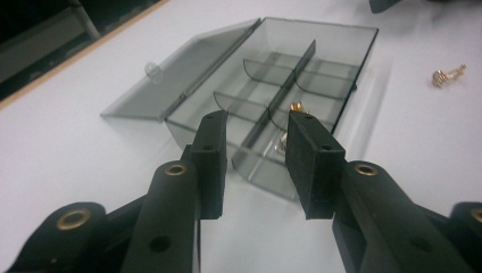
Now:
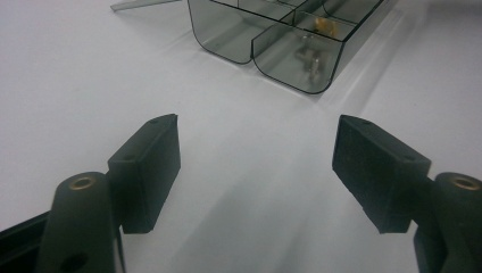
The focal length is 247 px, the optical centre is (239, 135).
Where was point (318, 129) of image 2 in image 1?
[307, 244]
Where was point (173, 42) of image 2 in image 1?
[161, 150]
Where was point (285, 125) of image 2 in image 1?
[276, 244]
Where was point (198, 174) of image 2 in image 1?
out of view
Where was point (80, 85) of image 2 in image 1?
hidden
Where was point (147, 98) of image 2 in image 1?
hidden
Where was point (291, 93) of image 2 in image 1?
[277, 201]
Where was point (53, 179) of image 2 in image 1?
out of view
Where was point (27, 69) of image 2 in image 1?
[33, 208]
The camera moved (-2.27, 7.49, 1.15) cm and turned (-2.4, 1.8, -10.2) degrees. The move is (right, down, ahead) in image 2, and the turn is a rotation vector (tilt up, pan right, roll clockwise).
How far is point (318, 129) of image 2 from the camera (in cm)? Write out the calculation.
Same point in image 1: (307, 244)
Lens distortion: small
With the camera's turn undone = (307, 244) rotated by (2.4, -1.8, 10.2) degrees = (279, 241)
Parallax in y = 241 - 129 = 112 px
Pixels from centre = 241 - 135 = 106 px
Depth = (focal length × move down - pixels from centre × move ahead) / parallax = (247 × 7.49 - 106 × 1.15) / 112 = (1850.03 - 121.9) / 112 = 1728.13 / 112 = 15.4 cm
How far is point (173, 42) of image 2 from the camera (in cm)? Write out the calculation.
Same point in image 1: (161, 150)
Lens distortion: small
With the camera's turn undone = (161, 150) rotated by (2.4, -1.8, 10.2) degrees = (152, 125)
Parallax in y = 125 - 42 = 83 px
Pixels from centre = 125 - 135 = -10 px
Depth = (focal length × move down - pixels from centre × move ahead) / parallax = (247 × 7.49 - (-10) × 1.15) / 83 = (1850.03 - (-11.5)) / 83 = 1861.53 / 83 = 22.4 cm
